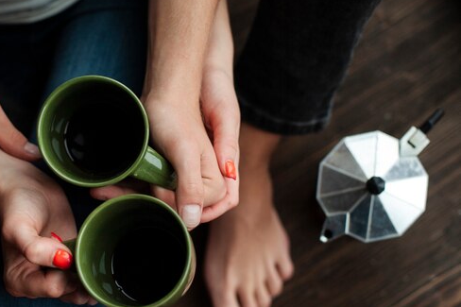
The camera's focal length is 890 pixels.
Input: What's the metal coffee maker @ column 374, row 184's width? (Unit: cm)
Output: around 9.8 cm
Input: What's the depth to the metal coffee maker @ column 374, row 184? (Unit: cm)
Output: around 76.0 cm
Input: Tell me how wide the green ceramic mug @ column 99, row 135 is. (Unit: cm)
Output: around 7.6 cm
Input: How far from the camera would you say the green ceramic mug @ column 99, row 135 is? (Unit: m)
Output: around 0.631 m
